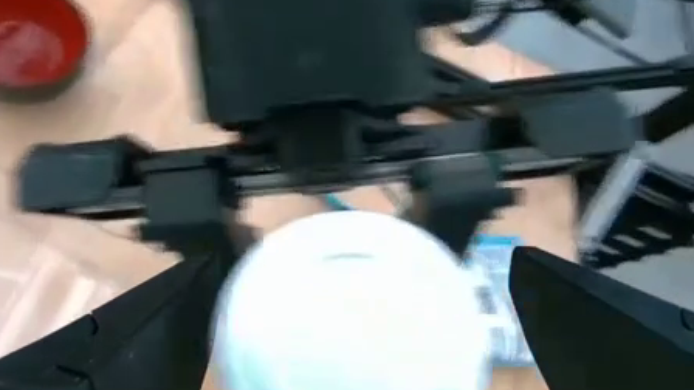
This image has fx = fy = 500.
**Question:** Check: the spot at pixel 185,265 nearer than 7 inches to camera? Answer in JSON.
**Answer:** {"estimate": true}

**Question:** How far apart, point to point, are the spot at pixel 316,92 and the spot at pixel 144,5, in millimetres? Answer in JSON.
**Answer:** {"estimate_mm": 513}

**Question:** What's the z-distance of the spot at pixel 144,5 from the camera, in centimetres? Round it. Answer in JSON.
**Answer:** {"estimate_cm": 52}

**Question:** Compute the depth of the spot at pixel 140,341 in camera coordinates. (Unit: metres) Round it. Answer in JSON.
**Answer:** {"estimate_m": 0.07}

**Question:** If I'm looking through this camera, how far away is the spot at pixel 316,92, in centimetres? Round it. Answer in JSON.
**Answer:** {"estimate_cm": 10}

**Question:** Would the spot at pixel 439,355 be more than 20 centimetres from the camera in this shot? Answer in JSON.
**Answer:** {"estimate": false}

